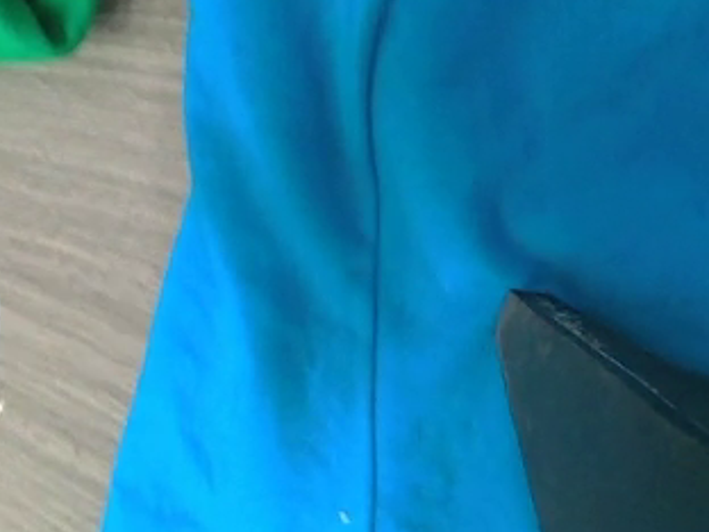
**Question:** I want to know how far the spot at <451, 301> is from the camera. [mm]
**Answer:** 153

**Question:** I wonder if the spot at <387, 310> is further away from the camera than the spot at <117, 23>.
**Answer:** No

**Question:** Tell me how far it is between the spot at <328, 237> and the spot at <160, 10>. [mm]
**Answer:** 72

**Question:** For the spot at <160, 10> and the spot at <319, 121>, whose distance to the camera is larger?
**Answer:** spot at <160, 10>

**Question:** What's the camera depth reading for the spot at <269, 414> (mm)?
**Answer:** 172

